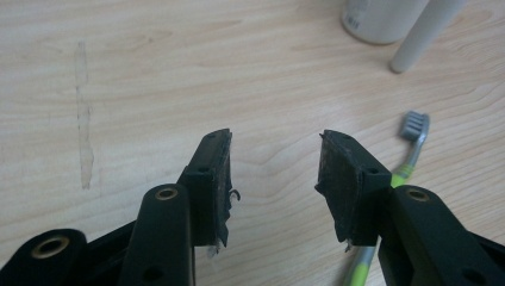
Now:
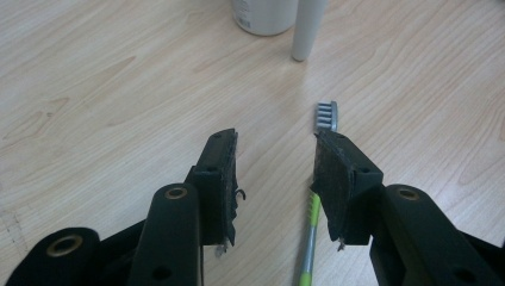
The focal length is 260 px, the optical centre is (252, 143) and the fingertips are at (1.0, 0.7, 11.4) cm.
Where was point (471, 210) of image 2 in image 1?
out of view
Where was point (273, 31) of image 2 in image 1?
[378, 39]
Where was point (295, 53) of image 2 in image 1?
[395, 63]
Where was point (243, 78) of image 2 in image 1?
[337, 68]
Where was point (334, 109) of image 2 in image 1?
[425, 120]
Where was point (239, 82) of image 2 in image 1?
[332, 71]
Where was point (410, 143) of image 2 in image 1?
[502, 183]
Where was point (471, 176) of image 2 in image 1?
out of view
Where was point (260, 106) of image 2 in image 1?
[348, 96]
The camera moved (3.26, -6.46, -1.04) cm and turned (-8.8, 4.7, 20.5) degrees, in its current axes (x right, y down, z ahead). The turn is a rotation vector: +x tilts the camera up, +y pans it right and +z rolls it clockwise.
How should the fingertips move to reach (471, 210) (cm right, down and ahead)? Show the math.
In image 1: out of view, so can't triangulate
Estimated depth ≈ 19.5 cm
Right of the camera ≈ 16.6 cm
Down from the camera ≈ 5.1 cm
Offset = (right, down, depth) - fingertips = (16.6, 5.1, 19.5) - (1.0, 0.7, 11.4) = (15.6, 4.4, 8.1) cm
Between the fingers? no
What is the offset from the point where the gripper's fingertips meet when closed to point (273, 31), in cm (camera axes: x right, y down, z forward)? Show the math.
In image 1: (378, 39)
Lens distortion: small
With the camera's turn undone = (378, 39) rotated by (8.8, -4.7, -20.5) degrees = (309, -43)
Shift in y = -43 - 31 = -74 px
Pixels from centre = -43 - 143 = -186 px
Depth = (focal length * move down - pixels from centre * move ahead) / shift = (260 * (-6.46) - (-186) * (-1.04)) / (-74) = (-1679.6 - 193.44) / (-74) = -1873.04 / (-74) = 25.3 cm
Right of the camera = (x - centre x) * depth / focal length = (273 - 252) * 25.3 / 260 = 2.0 cm
Down from the camera = (y - centre y) * depth / focal length = (31 - 143) * 25.3 / 260 = -10.9 cm
Offset = (right, down, depth) - fingertips = (2.0, -10.9, 25.3) - (1.0, 0.7, 11.4) = (1.0, -11.6, 13.9) cm
Between the fingers? no
